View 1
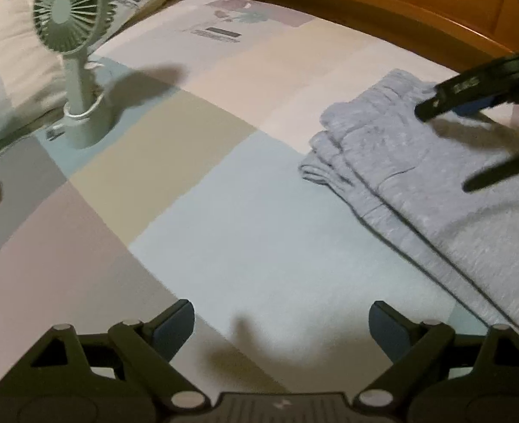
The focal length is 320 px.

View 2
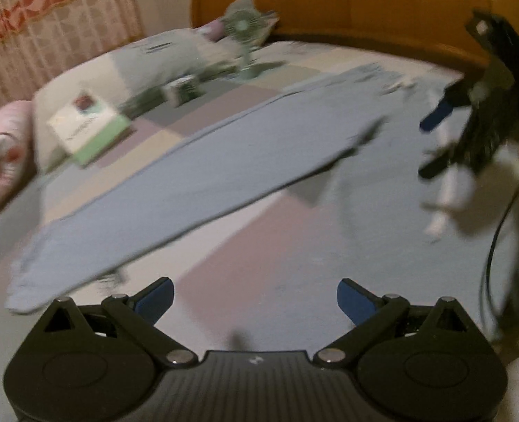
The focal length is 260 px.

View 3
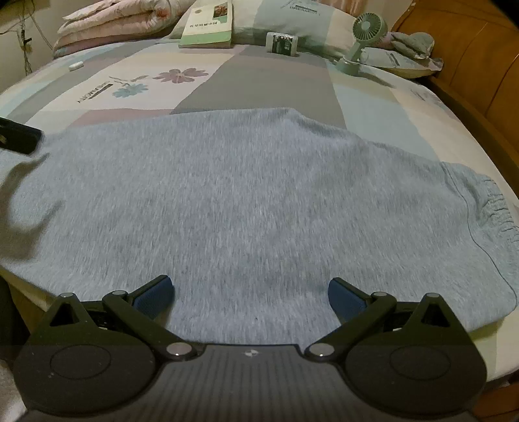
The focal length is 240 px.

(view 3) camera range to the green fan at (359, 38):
45.3 cm
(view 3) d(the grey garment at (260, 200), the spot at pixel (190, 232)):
6.1 cm
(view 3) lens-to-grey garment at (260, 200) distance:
19.4 cm
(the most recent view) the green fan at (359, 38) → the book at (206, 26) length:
47.3 cm
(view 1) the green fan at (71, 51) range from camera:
27.4 cm
